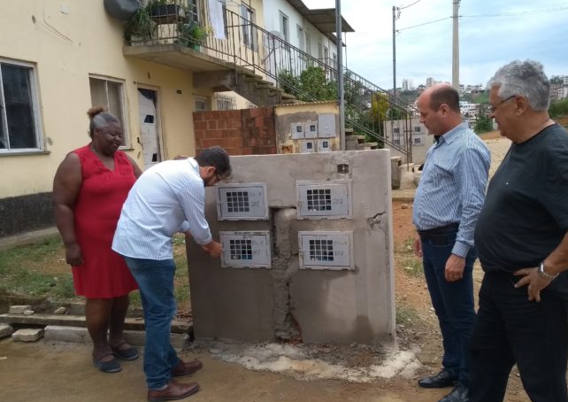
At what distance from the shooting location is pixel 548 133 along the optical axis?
199 cm

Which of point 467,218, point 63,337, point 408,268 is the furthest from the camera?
point 408,268

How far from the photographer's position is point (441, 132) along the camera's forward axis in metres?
2.77

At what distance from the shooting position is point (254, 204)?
3.47m

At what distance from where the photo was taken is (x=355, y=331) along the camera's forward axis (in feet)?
11.2

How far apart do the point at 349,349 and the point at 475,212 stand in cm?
138

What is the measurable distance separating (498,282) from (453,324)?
686mm

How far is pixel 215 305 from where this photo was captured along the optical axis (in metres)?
3.70

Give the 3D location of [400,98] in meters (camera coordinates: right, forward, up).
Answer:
(4.06, 17.79, 3.57)

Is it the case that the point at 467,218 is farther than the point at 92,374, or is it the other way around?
the point at 92,374

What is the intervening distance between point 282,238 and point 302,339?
73 cm

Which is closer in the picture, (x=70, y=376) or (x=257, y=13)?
(x=70, y=376)

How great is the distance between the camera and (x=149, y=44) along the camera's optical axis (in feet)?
32.9

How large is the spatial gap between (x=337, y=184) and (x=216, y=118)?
716 centimetres

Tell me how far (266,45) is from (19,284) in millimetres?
13326

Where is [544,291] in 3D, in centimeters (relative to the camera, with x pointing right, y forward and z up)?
(105, 203, -37)

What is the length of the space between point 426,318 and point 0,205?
6.01m

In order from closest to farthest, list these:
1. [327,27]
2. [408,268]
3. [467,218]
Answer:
[467,218] < [408,268] < [327,27]

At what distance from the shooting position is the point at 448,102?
107 inches

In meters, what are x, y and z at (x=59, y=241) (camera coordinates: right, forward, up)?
(-3.02, 6.88, -0.54)

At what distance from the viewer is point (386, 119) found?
16.2 metres

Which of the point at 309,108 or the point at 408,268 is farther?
the point at 309,108

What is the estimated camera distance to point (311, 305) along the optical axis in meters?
3.48
